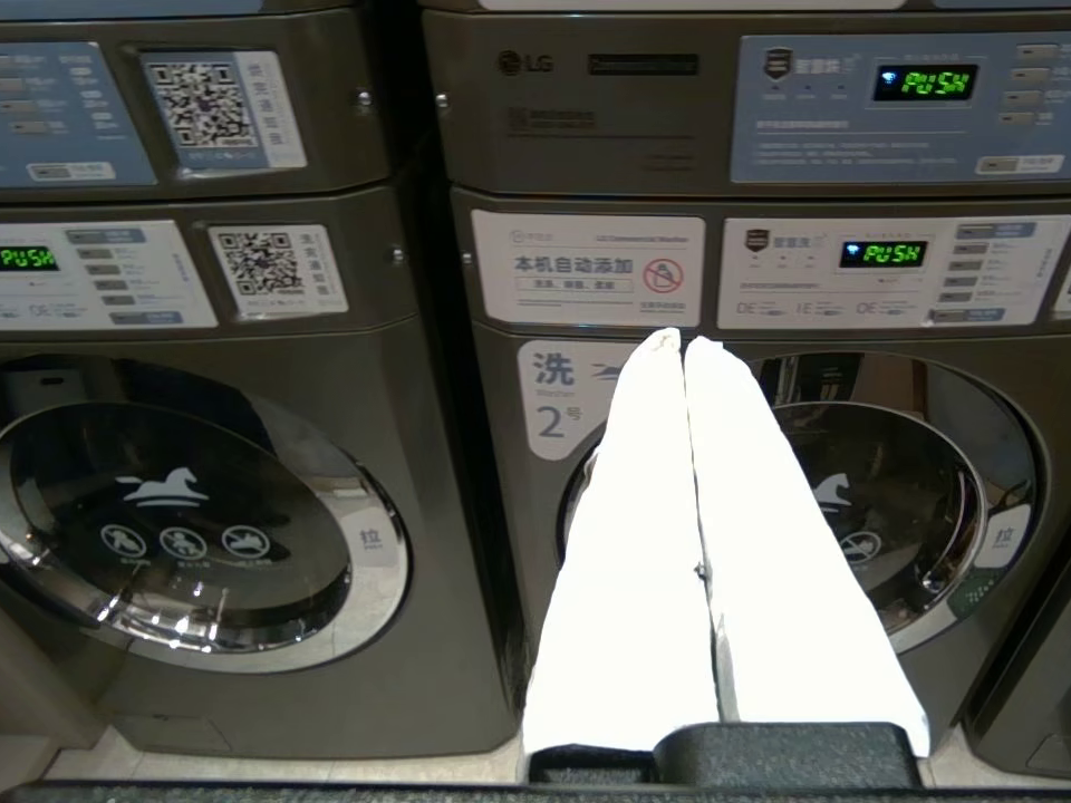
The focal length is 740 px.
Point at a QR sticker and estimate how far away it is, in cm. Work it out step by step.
Pixel: (200, 93)
Edge pixels: (201, 62), (205, 147)
Size in the image = sqrt((205 - 201)^2 + (147 - 62)^2) = 85 px
Physical size: about 6.1 cm
Distance from the camera = focal length * physical size / size in the image = 740 * 6.1 / 85 = 53.1 cm
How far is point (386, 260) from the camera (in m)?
0.648
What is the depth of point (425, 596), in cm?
94.3
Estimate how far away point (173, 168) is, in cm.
57.2
